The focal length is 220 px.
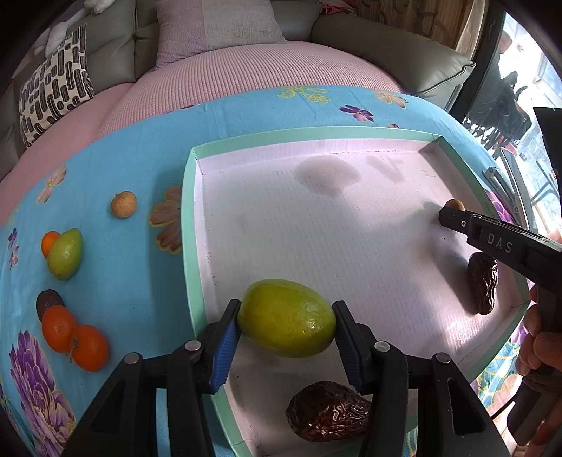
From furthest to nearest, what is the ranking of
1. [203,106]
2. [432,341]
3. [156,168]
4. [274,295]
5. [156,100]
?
[156,100] → [203,106] → [156,168] → [432,341] → [274,295]

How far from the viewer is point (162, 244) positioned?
148mm

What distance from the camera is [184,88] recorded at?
0.281 meters

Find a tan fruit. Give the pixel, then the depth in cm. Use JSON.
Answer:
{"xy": [123, 204], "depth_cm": 14.4}

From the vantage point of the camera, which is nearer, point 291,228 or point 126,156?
point 291,228

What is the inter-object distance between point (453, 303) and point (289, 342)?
143 mm

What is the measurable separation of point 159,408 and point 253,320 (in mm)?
99

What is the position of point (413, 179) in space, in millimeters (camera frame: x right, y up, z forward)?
(133, 70, 187)

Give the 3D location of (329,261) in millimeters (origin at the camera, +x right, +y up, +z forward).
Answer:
(31, -9, 143)

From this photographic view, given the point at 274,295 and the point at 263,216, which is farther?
the point at 263,216

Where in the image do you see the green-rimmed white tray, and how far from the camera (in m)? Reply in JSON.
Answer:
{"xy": [188, 218], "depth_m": 0.124}

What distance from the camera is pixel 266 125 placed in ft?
0.698

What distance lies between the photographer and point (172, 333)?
11.8 centimetres

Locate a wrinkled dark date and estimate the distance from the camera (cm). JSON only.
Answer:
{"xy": [328, 417], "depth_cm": 7.5}

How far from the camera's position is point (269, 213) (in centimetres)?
15.7

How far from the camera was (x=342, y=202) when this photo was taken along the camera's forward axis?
6.52 inches

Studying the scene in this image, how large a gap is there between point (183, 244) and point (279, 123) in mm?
180

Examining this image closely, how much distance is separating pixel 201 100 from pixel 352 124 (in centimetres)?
24.9

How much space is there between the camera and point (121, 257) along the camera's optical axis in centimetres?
14.0

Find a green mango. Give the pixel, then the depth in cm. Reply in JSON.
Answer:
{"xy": [286, 327], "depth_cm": 9.0}

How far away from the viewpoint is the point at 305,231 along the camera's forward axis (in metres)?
0.152

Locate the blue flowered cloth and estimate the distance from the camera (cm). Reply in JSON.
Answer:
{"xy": [116, 158], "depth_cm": 19.1}
